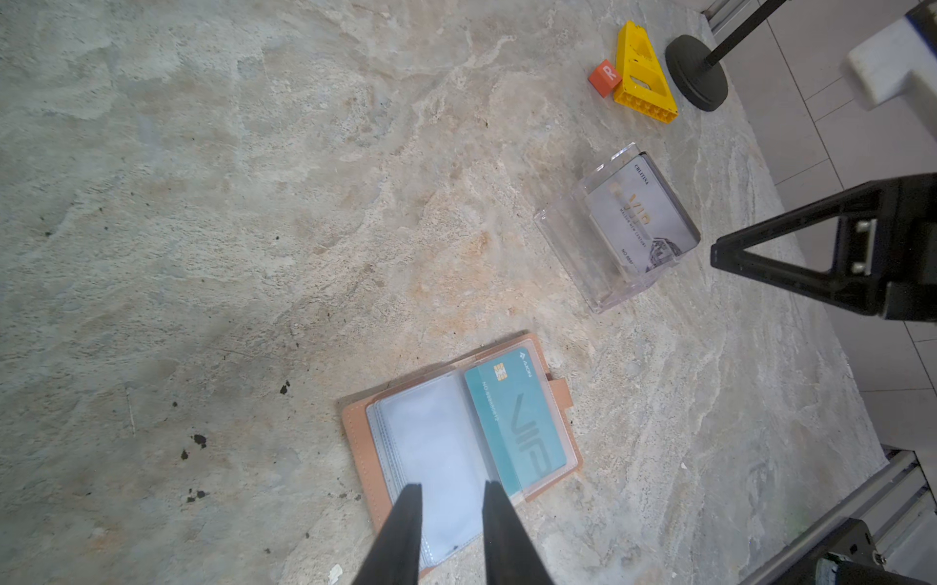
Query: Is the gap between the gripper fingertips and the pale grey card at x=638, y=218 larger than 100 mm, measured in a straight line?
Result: yep
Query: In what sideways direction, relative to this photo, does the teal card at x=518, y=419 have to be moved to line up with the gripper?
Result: left
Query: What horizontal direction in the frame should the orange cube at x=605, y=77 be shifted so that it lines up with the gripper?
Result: left
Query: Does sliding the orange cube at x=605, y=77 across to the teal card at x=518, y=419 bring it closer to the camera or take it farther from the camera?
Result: closer
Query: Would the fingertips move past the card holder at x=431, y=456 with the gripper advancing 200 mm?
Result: yep
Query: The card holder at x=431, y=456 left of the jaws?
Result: yep
